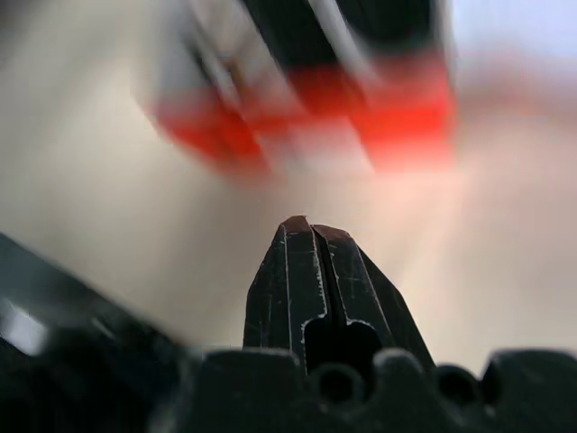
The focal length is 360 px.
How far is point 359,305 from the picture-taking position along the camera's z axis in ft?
0.207

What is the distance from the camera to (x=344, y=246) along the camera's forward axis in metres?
0.076

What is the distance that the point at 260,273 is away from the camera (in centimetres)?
7.2

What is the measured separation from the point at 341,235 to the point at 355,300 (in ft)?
0.065

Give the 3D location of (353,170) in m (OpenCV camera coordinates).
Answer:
(0.040, -0.027, 0.207)

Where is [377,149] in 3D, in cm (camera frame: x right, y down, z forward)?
(5.1, -3.7, 19.5)

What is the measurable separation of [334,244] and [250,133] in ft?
0.417

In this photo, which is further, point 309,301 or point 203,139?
point 203,139

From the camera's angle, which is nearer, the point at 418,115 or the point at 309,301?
the point at 309,301

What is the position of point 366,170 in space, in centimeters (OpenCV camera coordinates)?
(4.7, -2.7, 20.4)

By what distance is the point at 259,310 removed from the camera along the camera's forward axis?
64 mm

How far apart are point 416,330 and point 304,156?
0.557 ft

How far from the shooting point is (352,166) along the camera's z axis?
0.207 metres

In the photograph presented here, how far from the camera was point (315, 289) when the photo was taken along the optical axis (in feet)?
0.213

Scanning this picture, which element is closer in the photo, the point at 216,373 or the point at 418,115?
the point at 216,373

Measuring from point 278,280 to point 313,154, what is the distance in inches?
6.29

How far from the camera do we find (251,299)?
0.220 ft

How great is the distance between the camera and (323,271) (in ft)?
0.235

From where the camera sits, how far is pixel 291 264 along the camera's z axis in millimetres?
71

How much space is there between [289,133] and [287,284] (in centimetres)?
13.0
